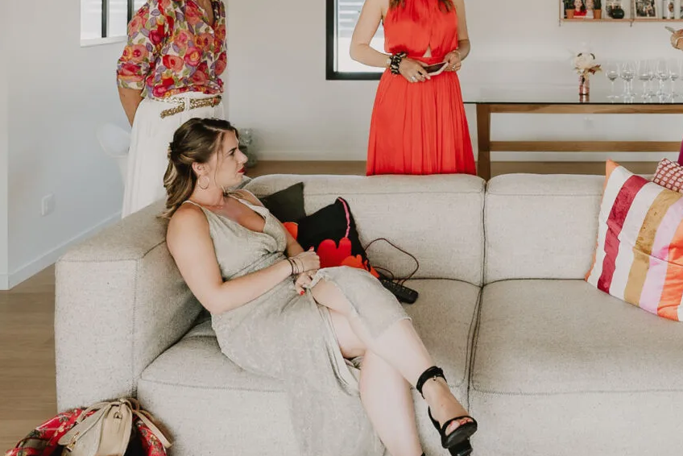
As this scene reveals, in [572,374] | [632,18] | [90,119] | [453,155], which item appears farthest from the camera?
[632,18]

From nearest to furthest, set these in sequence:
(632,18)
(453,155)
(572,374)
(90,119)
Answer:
(572,374)
(453,155)
(90,119)
(632,18)

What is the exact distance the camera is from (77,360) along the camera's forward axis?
2518mm

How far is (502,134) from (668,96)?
249 cm

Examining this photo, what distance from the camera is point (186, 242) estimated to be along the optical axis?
2466mm

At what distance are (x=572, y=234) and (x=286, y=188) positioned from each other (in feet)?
3.09

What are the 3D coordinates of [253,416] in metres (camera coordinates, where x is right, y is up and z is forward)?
(-0.22, -0.47, 2.45)

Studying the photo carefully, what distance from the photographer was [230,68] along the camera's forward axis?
851cm

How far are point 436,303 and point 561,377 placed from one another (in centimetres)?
57

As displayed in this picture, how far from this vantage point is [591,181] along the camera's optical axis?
3085mm

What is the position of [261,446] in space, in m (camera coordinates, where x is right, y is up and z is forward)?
(-0.20, -0.54, 2.46)

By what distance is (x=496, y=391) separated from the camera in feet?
7.71

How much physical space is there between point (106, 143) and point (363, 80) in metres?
3.98

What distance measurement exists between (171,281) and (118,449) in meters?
0.48

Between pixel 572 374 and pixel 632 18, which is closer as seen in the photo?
pixel 572 374

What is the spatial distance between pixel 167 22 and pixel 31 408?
1374 mm

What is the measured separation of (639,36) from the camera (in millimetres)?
8076

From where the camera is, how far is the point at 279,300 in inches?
97.4

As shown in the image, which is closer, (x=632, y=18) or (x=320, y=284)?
(x=320, y=284)

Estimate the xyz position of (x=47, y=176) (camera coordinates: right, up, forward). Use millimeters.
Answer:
(-1510, 275, 5126)

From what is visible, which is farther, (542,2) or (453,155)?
(542,2)

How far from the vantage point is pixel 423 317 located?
106 inches

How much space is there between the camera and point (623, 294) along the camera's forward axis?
9.08 feet
